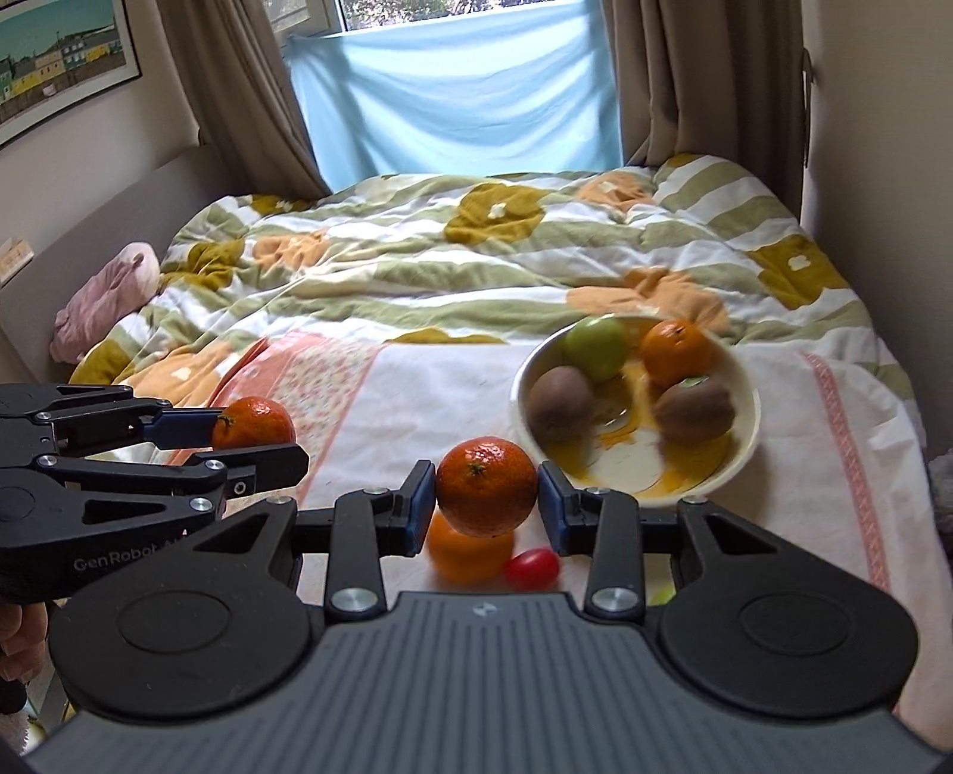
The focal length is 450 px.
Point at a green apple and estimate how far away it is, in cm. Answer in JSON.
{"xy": [597, 342], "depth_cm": 35.4}
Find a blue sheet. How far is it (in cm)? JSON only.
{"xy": [514, 90], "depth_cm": 129.5}
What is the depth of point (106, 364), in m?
0.784
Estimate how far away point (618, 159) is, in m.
1.371
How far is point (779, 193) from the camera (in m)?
1.108
